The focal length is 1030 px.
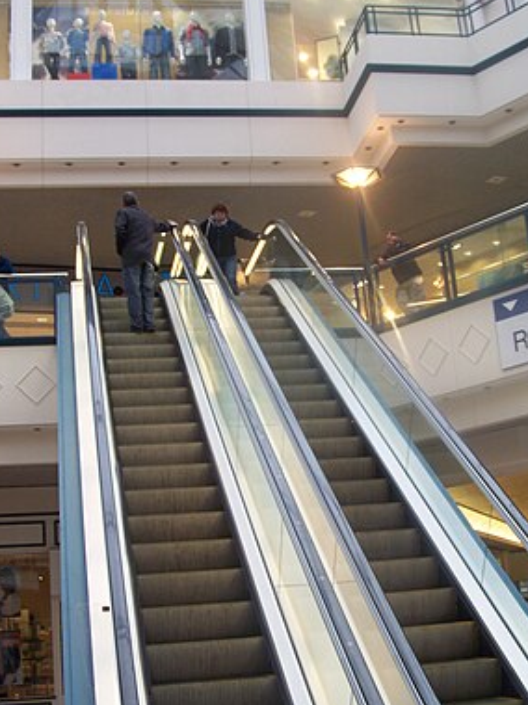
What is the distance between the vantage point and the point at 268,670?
5.92 m

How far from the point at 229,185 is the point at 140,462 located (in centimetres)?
1022

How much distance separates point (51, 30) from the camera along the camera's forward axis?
1824cm

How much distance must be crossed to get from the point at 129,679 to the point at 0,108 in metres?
13.6

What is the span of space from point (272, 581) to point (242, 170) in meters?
11.9

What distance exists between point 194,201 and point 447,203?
4.91m

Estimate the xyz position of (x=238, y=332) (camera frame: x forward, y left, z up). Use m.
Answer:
(9.22, 0.23, 0.18)

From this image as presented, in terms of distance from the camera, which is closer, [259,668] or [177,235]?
[259,668]

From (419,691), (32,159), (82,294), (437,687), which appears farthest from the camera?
(32,159)

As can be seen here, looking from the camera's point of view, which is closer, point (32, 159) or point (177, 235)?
point (177, 235)

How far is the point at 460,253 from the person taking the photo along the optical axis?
490 inches

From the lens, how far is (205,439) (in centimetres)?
845

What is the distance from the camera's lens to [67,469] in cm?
735

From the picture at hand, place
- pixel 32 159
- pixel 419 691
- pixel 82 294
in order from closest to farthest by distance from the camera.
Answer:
pixel 419 691 → pixel 82 294 → pixel 32 159

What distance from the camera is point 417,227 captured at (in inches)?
838

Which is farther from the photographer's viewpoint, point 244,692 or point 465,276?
point 465,276

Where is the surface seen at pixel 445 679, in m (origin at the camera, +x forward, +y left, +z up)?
(5.90, -1.02, -1.84)

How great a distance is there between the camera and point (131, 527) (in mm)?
7106

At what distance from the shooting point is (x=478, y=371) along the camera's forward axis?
1190 cm

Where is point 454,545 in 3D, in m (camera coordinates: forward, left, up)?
(6.89, -1.26, -1.27)

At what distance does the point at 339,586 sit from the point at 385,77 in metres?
11.6

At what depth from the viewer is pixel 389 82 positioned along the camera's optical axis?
15.9m

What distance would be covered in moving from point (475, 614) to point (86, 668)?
2445 millimetres
